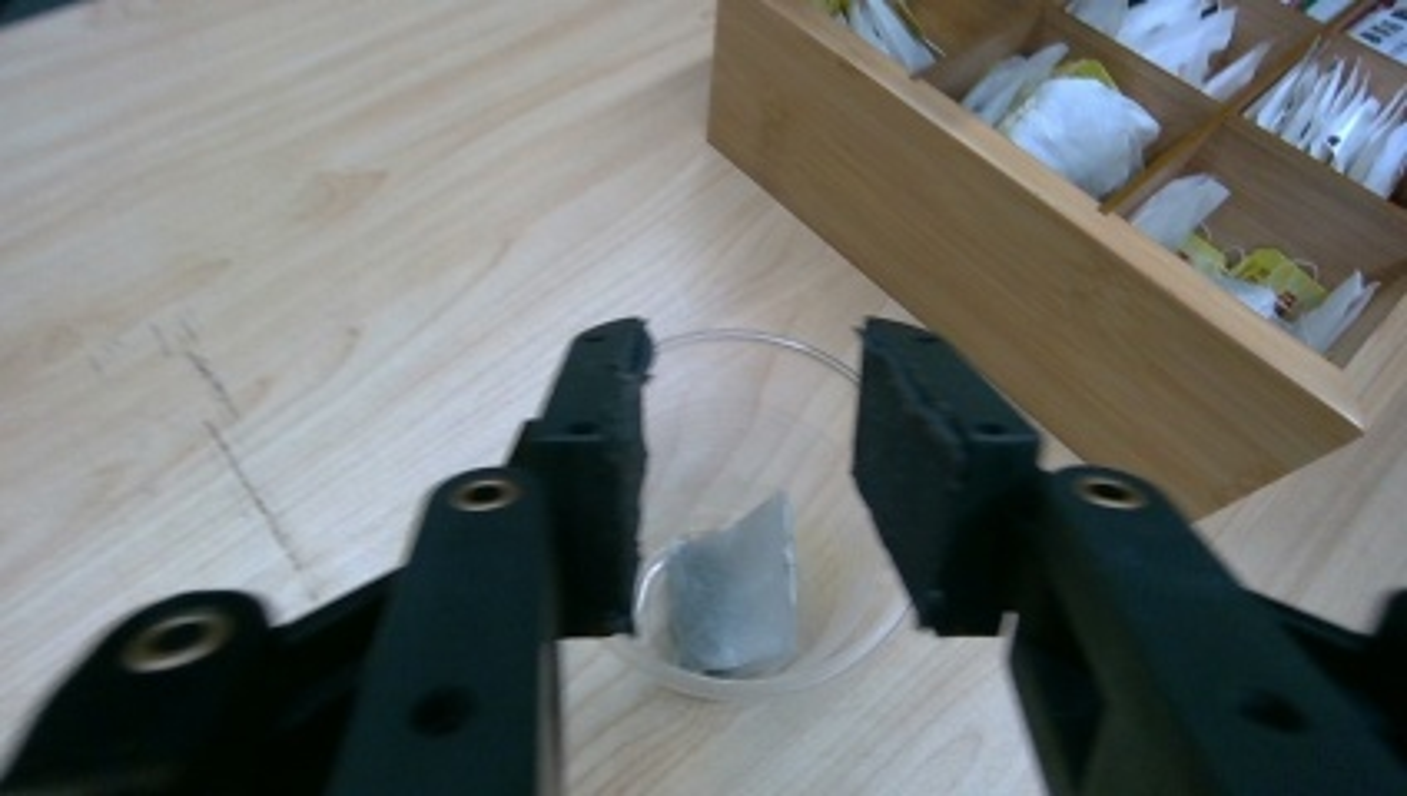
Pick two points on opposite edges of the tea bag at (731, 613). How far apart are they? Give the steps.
Physical span ≈ 3.8 cm
Edges: (728, 527), (734, 673)
Apparent span = √((734 − 728)² + (673 − 527)²) = 146 px
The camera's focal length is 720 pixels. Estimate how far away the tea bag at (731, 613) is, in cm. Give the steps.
Depth = focal length × physical span / apparent span = 720 × 3.8 / 146 = 18.7 cm
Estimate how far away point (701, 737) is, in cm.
19.5
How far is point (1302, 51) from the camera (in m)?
0.235
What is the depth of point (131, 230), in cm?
27.0
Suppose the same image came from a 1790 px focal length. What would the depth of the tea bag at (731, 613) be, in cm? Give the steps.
Depth = focal length × physical span / apparent span = 1790 × 3.8 / 146 = 46.6 cm
